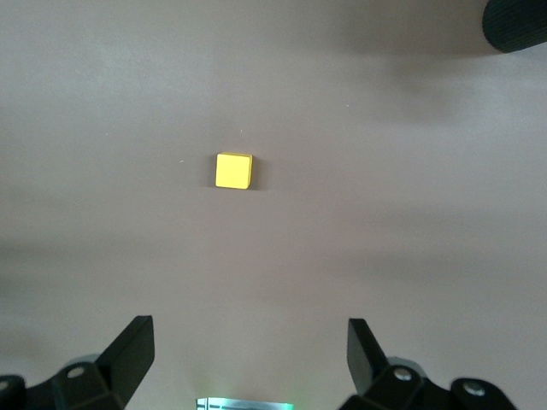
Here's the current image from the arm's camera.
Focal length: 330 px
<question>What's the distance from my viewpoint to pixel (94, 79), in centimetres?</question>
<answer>The camera is 52.3 centimetres from pixel (94, 79).</answer>
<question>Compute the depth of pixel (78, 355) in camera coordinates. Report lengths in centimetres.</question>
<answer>It's 65.0 centimetres away.</answer>
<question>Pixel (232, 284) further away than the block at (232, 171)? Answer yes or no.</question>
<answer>yes</answer>
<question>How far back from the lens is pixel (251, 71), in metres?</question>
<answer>I'd say 0.515 metres.</answer>
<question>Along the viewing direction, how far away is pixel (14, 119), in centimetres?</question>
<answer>Close to 54.1 centimetres.</answer>
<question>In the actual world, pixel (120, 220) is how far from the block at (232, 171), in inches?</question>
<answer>The distance is about 9.2 inches.</answer>
